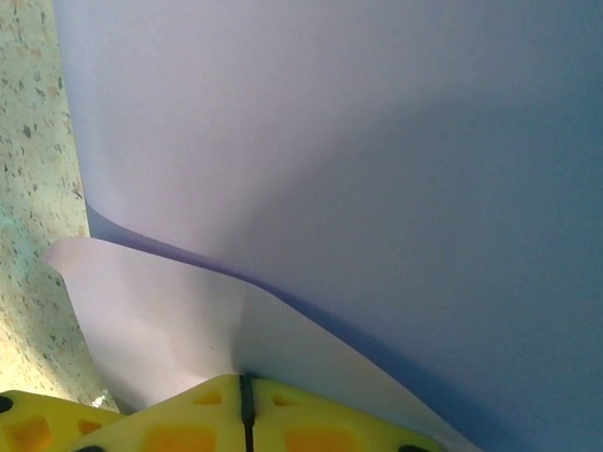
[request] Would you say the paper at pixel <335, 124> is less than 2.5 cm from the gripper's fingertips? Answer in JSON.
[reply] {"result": false}
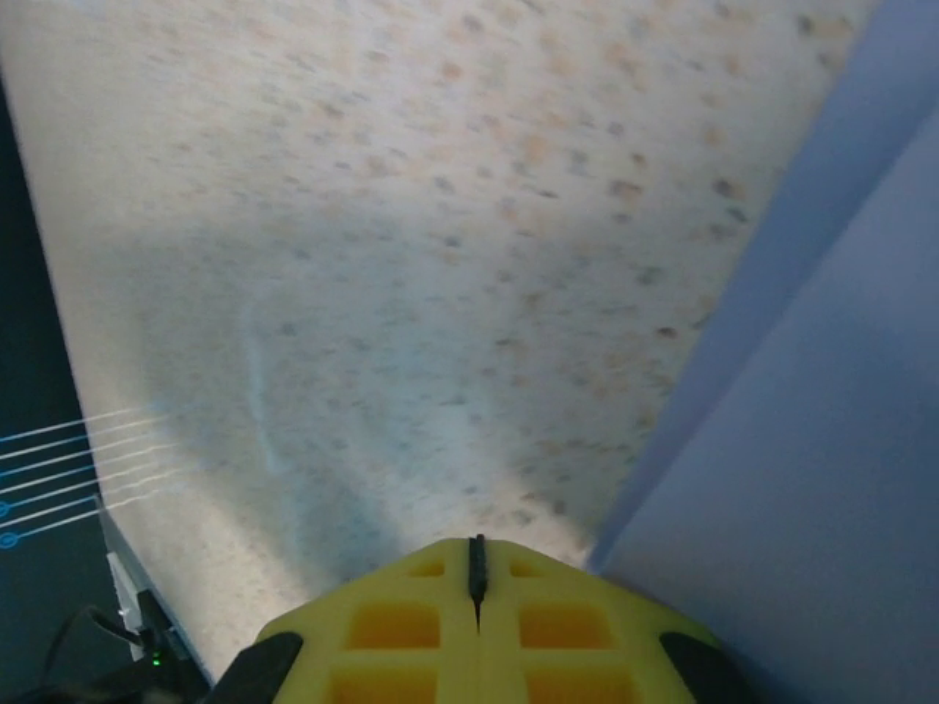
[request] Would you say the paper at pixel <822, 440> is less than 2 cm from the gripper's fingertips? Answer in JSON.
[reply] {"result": false}
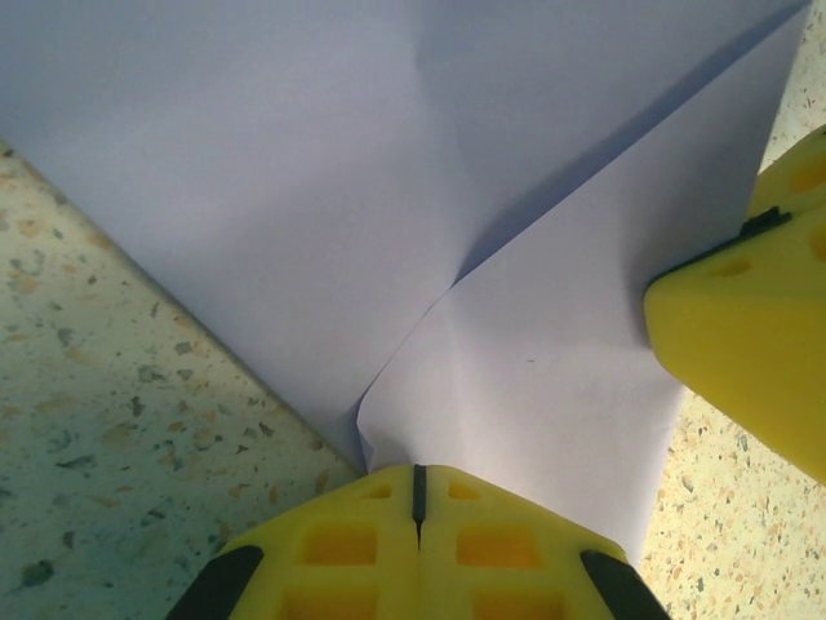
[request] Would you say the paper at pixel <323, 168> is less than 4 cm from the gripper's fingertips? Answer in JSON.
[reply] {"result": false}
